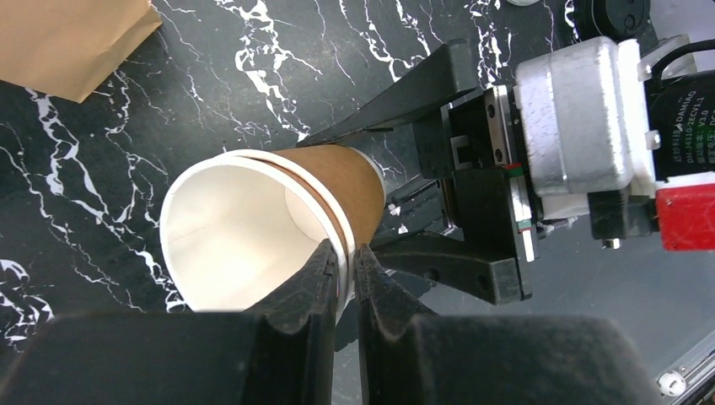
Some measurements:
Looking through the camera, the spot at (239, 62) is about 37.6 centimetres away.
The range from the camera to the spot at (29, 236) is 34.4 centimetres.
The estimated depth of the spot at (53, 292) from the camera is 35.5 centimetres.
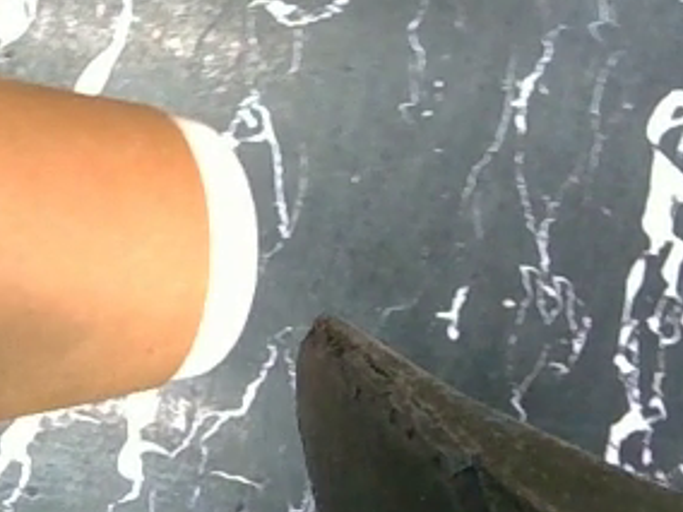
Looking through the camera, the spot at (571, 111) is about 34.1 centimetres away.
The range from the camera to the spot at (246, 460) is 30.1 centimetres.
The estimated depth of the spot at (616, 265) from the camera is 36.0 centimetres.
